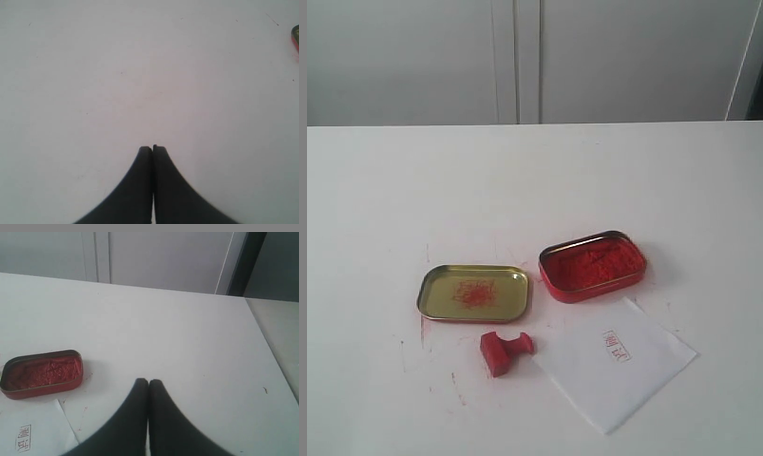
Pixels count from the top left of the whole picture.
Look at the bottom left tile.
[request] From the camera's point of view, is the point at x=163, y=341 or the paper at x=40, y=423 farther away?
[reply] The point at x=163, y=341.
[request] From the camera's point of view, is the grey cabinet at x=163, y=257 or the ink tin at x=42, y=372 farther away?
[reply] The grey cabinet.
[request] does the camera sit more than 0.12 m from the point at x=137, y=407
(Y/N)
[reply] N.
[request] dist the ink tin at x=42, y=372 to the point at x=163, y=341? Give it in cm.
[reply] Approximately 26 cm.
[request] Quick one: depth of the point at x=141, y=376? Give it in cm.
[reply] Approximately 45 cm.
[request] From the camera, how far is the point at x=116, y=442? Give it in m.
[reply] Approximately 0.06 m.
